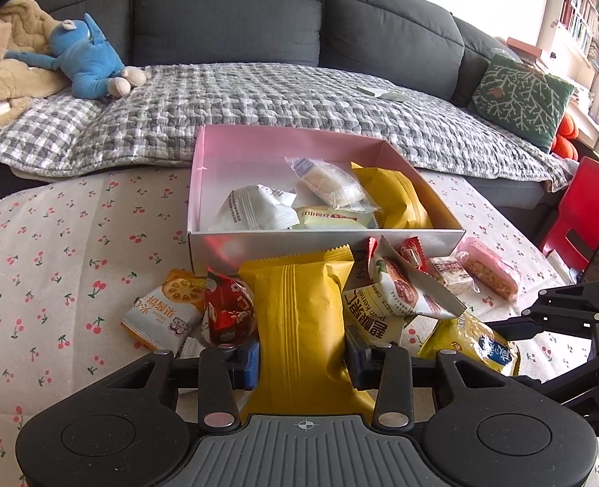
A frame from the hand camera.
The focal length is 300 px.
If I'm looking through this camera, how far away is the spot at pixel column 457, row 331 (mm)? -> 169 millimetres.
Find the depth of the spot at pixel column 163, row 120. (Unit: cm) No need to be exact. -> 34 centimetres.
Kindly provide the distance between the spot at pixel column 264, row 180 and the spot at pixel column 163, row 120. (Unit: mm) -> 169 millimetres.
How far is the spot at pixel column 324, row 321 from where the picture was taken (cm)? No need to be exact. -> 13 centimetres.
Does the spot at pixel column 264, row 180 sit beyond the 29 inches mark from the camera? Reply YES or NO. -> NO.
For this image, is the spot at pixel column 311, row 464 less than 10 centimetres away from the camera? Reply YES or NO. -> YES.
